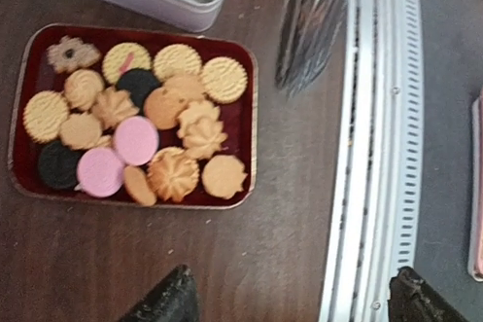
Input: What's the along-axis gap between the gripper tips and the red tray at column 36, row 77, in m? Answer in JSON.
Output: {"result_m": 0.18}
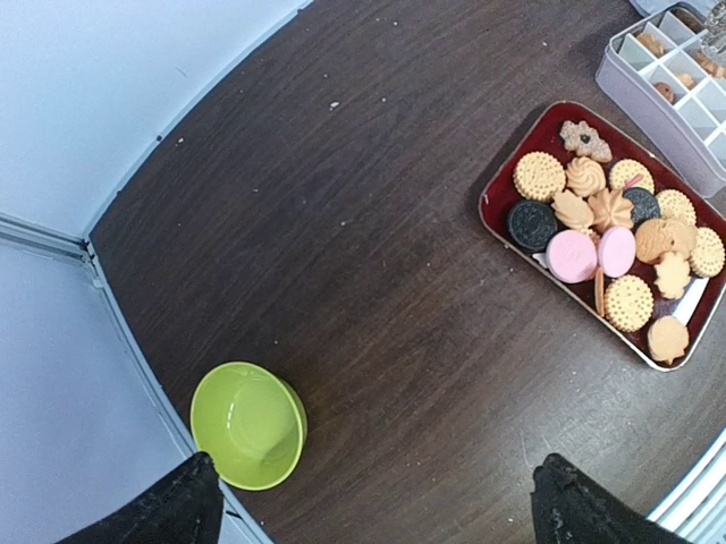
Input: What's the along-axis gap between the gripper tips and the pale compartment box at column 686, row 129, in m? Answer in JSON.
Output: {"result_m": 0.22}
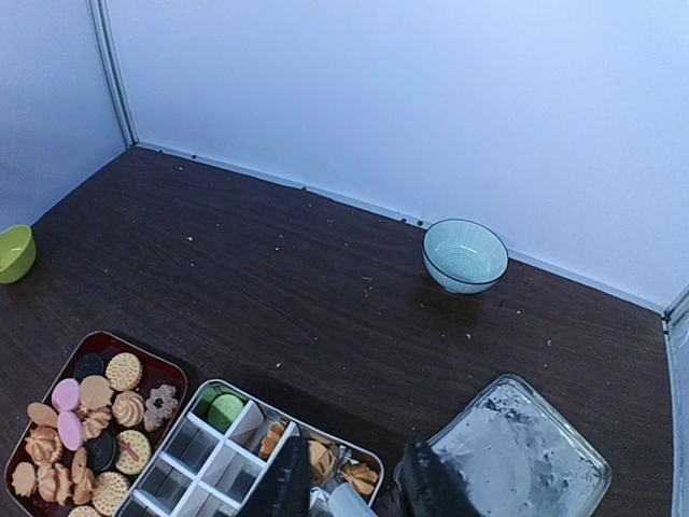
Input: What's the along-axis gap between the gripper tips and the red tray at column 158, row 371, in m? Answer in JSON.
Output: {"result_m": 0.21}
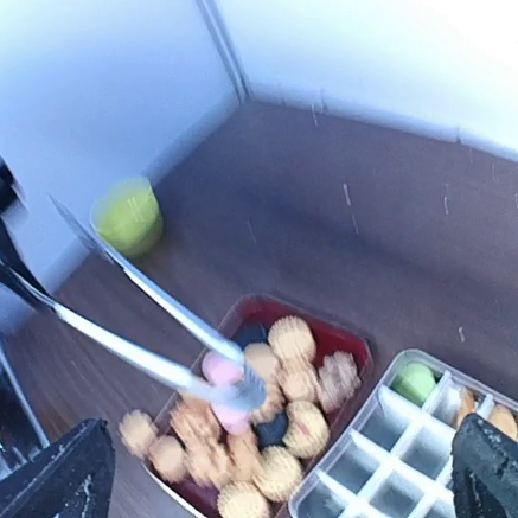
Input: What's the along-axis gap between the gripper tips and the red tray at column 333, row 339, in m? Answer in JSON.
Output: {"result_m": 0.27}
